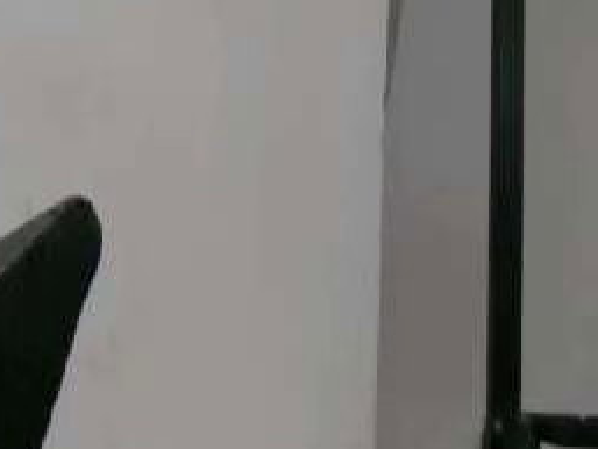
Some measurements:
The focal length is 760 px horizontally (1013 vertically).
viewer distance to the point at column 275, row 75 (cm):
54.3
camera range to the point at column 282, row 184 (cm):
53.9
the point at column 299, row 368 camera distance (cm):
53.4
camera depth of the point at column 312, row 291 (cm):
54.1
